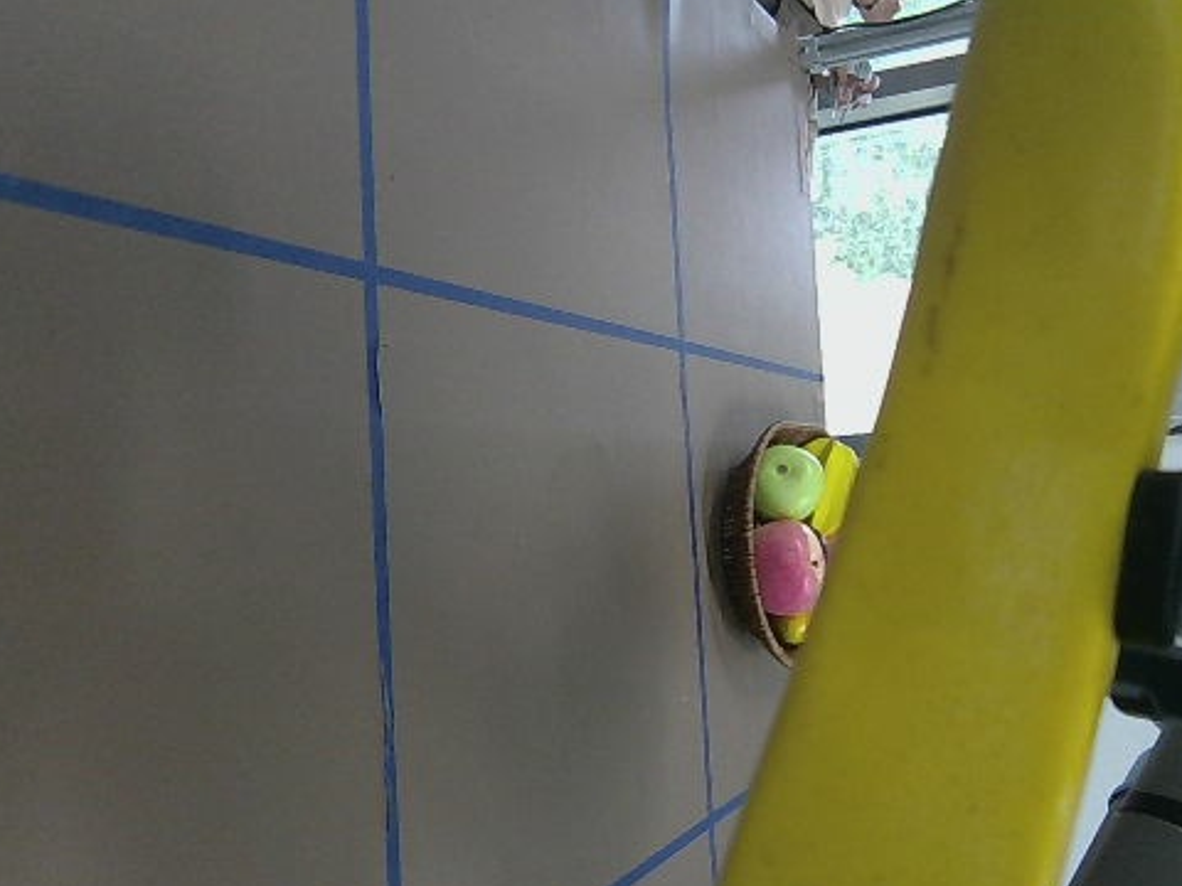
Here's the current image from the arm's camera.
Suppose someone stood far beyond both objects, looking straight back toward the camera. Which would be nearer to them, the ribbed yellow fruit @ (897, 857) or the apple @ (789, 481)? The apple
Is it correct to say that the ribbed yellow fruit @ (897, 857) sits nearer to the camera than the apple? Yes
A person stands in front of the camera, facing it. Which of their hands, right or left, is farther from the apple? Right
